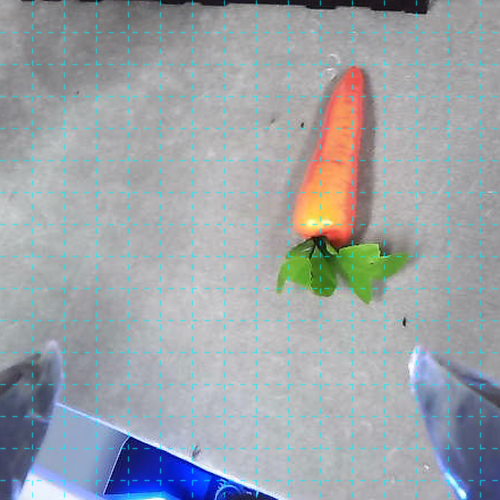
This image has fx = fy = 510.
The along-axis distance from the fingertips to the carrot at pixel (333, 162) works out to 22.6 centimetres.
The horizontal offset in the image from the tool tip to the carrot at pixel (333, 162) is 6.3 centimetres to the right.
